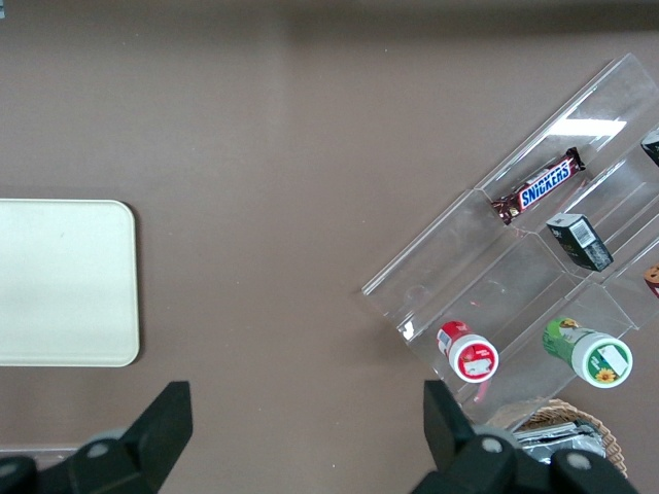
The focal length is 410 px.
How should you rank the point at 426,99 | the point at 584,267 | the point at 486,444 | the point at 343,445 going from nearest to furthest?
the point at 486,444 < the point at 584,267 < the point at 426,99 < the point at 343,445

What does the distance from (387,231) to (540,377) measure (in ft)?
0.986

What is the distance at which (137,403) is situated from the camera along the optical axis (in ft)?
2.110

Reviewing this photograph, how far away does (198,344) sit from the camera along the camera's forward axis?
63.1 centimetres

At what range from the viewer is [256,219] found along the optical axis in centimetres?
61.2

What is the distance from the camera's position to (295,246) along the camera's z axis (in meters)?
0.616

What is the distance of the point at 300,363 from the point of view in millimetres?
631

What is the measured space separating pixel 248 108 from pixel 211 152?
0.085 metres

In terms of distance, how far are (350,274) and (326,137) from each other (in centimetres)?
20.7

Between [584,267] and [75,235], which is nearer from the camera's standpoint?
[584,267]

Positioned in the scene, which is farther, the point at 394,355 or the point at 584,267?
the point at 394,355

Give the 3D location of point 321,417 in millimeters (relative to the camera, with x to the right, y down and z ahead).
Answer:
(-22, 271, 640)

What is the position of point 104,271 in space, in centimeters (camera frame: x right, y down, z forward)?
(-34.7, 4.1, 61.6)

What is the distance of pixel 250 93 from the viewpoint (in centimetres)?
59.4

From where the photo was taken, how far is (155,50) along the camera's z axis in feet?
1.931

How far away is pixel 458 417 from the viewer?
11.3cm

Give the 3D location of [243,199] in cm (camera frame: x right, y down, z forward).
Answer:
(-13.8, -6.7, 60.9)

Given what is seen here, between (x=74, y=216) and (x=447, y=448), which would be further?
(x=74, y=216)

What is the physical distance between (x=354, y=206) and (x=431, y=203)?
11.6 centimetres

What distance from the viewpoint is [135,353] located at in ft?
2.060

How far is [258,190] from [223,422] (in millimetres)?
366

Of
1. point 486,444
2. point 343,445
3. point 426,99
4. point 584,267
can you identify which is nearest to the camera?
point 486,444

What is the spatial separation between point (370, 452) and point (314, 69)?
0.590m
